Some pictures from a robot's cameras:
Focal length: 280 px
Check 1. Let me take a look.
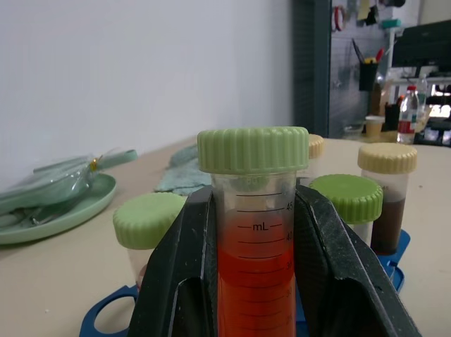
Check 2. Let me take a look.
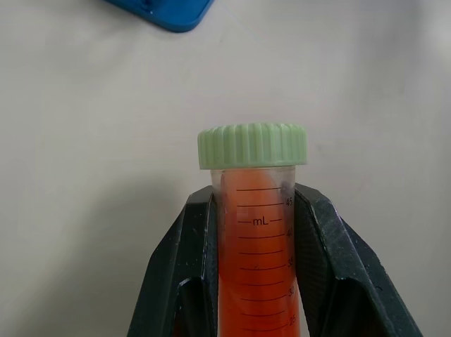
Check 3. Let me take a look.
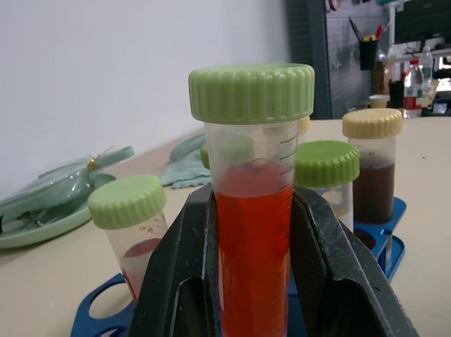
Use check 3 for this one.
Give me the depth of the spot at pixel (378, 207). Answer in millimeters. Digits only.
189

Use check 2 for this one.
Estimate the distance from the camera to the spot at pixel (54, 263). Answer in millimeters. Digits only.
104

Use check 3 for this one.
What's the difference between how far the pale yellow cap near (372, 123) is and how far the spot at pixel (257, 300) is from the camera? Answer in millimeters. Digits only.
80

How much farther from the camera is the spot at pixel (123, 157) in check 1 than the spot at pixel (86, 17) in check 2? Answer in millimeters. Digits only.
253

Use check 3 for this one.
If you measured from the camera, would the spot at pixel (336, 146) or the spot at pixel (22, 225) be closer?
spot at pixel (336, 146)

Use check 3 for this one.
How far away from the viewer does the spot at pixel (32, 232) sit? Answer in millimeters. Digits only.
329

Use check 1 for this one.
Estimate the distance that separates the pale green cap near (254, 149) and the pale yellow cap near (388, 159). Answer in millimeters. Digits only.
142

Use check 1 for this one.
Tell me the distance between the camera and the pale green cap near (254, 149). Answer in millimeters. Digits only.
71

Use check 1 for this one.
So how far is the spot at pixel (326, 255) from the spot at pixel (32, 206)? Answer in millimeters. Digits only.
401

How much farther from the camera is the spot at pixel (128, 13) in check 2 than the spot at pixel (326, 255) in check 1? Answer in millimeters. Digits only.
91

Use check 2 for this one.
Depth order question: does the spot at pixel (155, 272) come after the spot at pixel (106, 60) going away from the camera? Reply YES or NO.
NO

